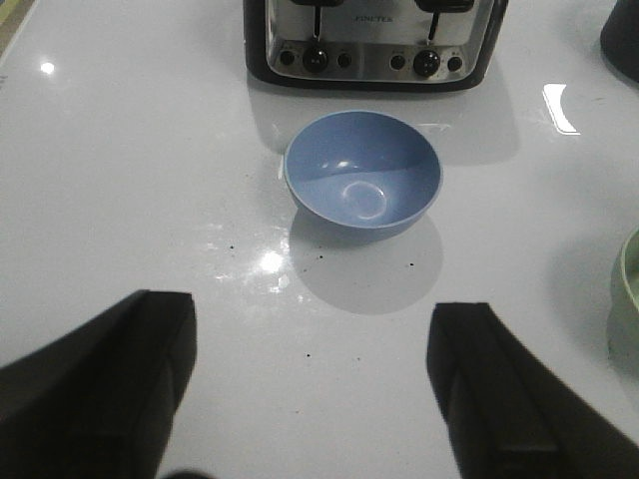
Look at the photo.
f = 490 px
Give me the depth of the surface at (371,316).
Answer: 39.5 cm
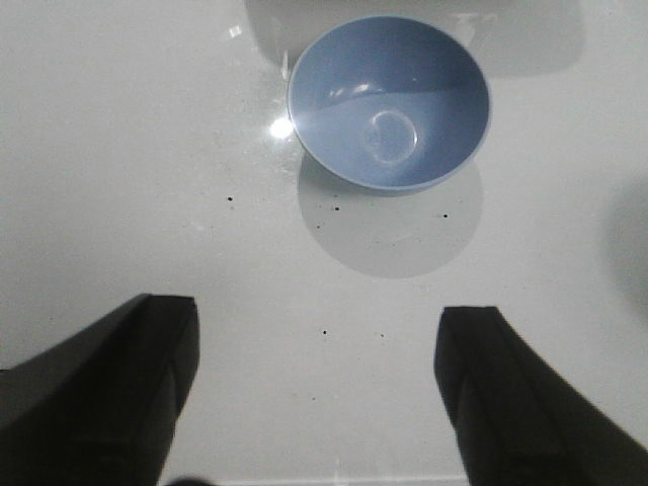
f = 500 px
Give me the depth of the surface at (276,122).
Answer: 38.9 cm
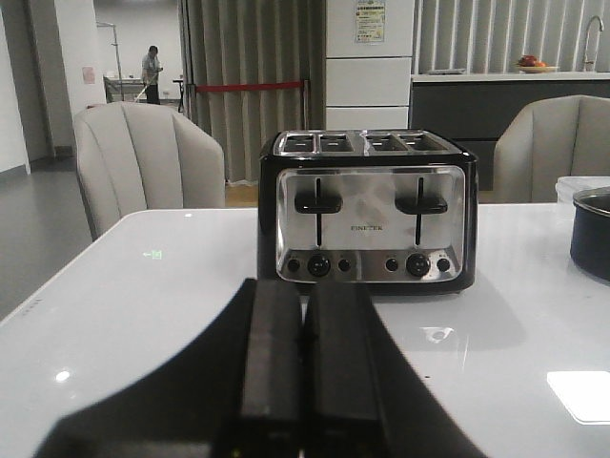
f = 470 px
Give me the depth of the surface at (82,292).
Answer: 60.8 cm
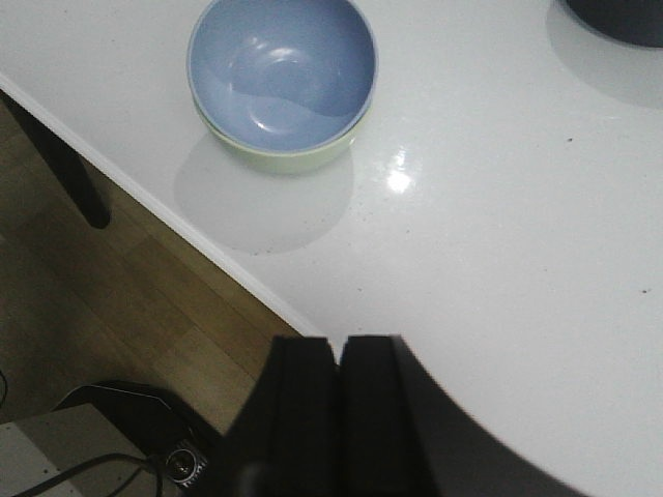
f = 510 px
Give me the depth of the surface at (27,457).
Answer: 63.7 cm
